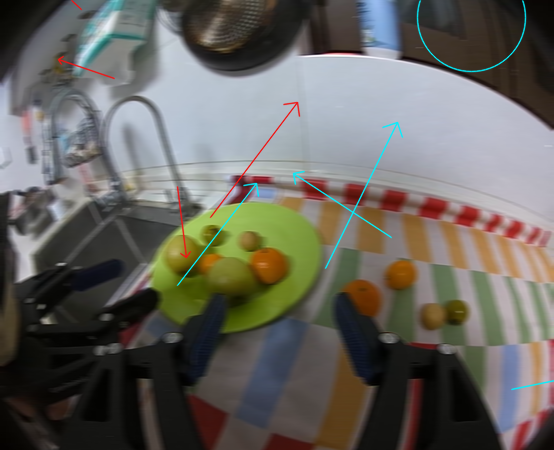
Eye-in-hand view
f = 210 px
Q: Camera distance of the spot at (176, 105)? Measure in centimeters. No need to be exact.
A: ~35 cm
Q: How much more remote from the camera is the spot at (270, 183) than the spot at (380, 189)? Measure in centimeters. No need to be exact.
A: ~7 cm
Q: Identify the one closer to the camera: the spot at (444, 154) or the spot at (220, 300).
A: the spot at (220, 300)
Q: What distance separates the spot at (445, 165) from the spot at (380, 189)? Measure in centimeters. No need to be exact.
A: ~13 cm
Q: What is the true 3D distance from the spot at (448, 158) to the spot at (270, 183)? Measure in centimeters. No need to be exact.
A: ~32 cm
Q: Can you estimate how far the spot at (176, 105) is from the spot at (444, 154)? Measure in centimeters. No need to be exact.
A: ~51 cm
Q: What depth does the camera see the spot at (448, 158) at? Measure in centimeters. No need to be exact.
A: ~24 cm
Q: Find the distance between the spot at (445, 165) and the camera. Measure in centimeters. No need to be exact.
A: ~25 cm
